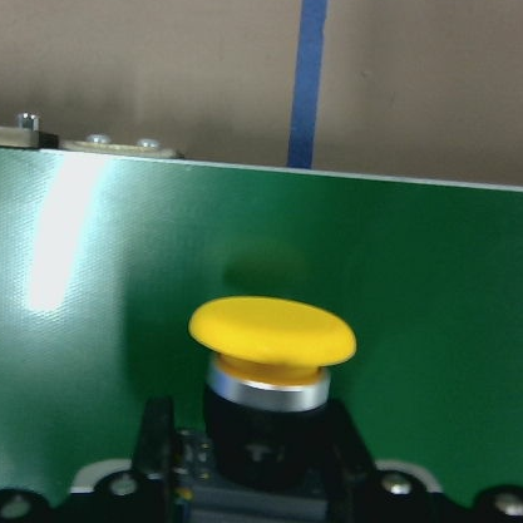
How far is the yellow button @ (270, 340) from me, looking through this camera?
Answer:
Approximately 13.5 centimetres
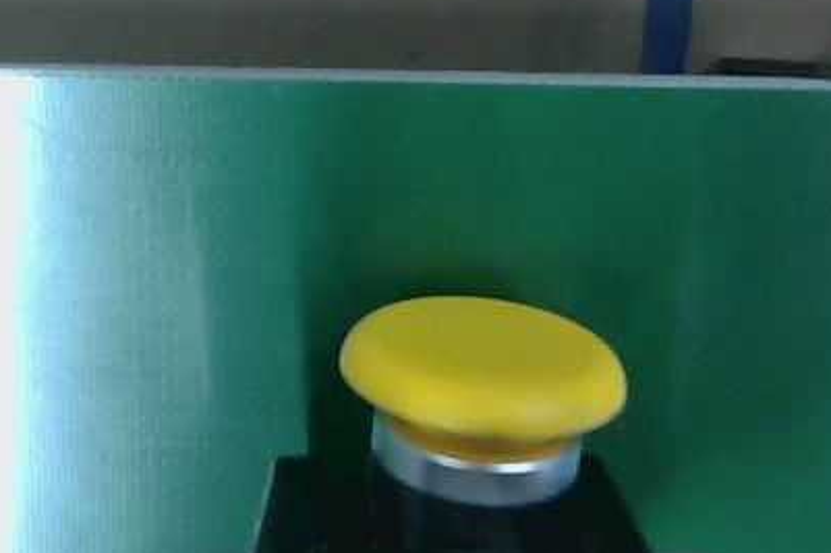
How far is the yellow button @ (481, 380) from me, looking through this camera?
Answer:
Approximately 13.5 centimetres
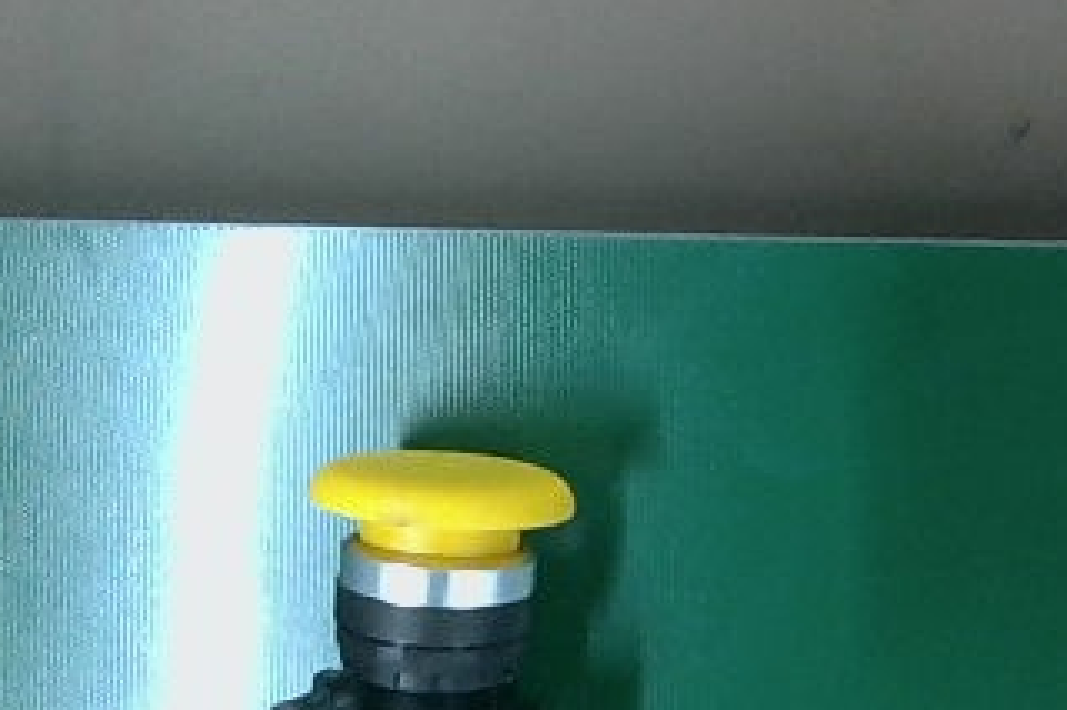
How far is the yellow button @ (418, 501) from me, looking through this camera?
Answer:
Approximately 22.3 centimetres
